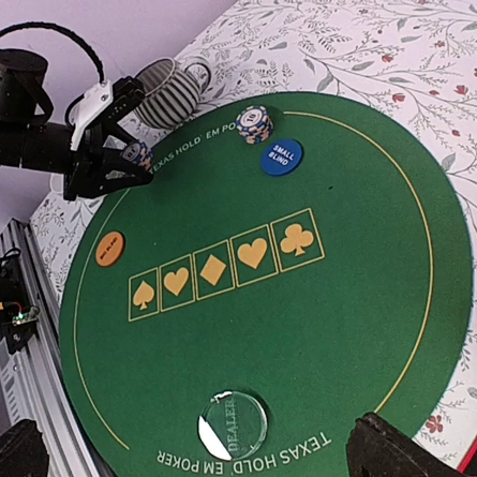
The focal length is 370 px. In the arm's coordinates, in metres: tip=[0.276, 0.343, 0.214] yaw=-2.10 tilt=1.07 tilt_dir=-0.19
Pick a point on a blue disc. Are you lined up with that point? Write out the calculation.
Blue disc: at (282, 155)
Going straight down, the gripper lands at: (336, 436)
Gap right in the image ≈ -0.004 m
Gap up in the image ≈ 0.279 m
Image right, in the arm's axes = (cos(yaw), sin(yaw)) = (cos(-2.10), sin(-2.10)) = (-0.505, -0.863)
Image up, in the arm's axes = (-sin(yaw), cos(yaw)) = (0.863, -0.505)
Move = gap right × image right + gap up × image up = -0.004 × (-0.505, -0.863) + 0.279 × (0.863, -0.505) = (0.243, -0.137) m
Target = tip + move = (0.276, 0.343) + (0.243, -0.137) = (0.519, 0.206) m
Distance to move = √(0.243² + (-0.137)²) = 0.279 m
Lined up (within 0.02 m)? 0.279 ≥ 0.02, so no
